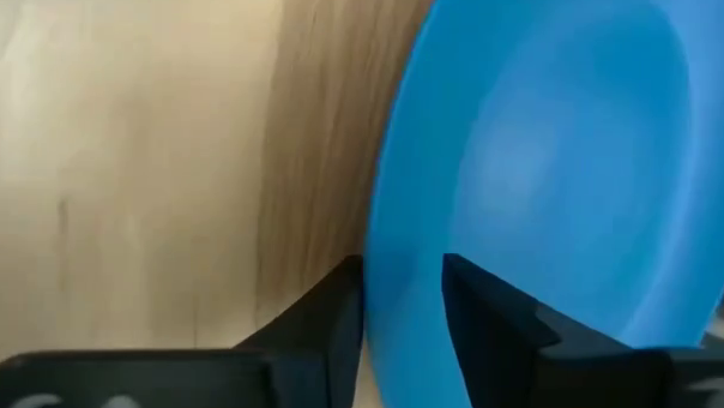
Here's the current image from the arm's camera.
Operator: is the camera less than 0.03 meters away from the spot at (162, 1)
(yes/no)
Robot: No
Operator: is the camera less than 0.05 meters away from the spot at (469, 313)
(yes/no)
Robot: No
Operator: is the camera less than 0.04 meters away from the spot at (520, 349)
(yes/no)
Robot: No
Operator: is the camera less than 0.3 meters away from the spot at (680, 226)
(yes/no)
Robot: Yes
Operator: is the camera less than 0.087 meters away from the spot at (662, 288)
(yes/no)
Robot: No
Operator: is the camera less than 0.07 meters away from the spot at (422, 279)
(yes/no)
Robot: No
